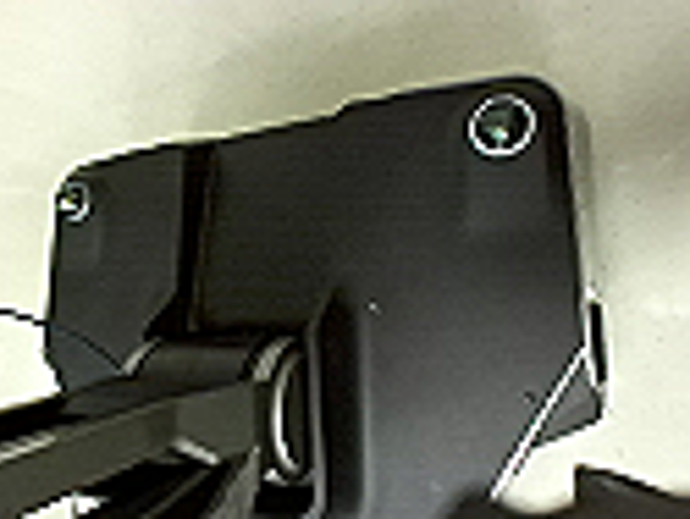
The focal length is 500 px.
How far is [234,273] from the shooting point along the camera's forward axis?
584 mm

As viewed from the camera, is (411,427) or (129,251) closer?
(411,427)

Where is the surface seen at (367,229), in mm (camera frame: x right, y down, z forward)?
(21, -29, 480)

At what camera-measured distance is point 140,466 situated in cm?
36.3

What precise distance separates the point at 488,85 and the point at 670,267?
0.366 meters

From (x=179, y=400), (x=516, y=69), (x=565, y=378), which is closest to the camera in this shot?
(x=179, y=400)

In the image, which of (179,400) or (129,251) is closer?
(179,400)

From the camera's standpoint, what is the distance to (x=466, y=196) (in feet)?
1.483

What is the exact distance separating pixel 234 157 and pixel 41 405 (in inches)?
14.35

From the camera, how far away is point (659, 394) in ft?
2.037

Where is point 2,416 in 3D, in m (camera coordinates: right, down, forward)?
(-0.232, 0.107, 0.333)

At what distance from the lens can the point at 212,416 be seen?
0.368m

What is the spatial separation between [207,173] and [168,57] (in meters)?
0.461

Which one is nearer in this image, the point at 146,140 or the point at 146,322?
the point at 146,322

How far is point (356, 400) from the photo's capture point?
0.461m

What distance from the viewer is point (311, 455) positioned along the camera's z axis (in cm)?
44.1

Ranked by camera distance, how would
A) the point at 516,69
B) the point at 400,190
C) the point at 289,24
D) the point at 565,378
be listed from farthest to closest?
the point at 289,24 → the point at 516,69 → the point at 400,190 → the point at 565,378

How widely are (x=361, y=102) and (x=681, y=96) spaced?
426 mm

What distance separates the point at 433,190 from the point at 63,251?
503 millimetres

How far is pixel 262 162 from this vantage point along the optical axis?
1.987 feet

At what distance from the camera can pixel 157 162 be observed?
0.617 metres

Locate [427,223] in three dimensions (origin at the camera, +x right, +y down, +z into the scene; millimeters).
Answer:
(76, -33, 462)

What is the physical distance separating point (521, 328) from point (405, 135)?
8.12 inches
